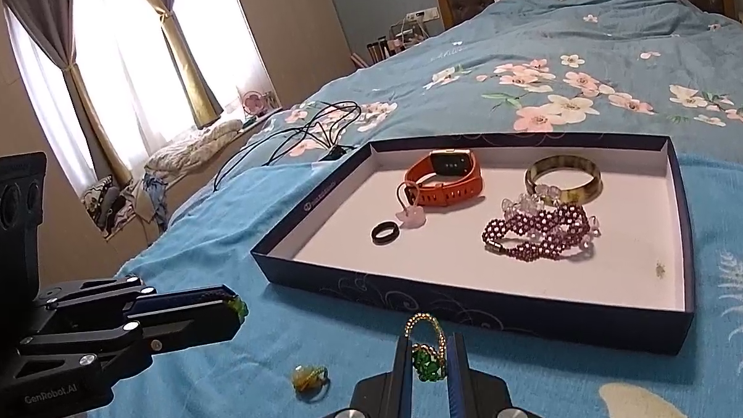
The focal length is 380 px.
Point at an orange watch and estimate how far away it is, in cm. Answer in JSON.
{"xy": [440, 162], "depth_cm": 34.1}
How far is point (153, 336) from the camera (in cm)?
12.4
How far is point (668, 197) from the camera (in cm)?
24.1
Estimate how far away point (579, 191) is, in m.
0.261
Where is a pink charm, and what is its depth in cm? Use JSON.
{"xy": [412, 218], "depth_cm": 29.9}
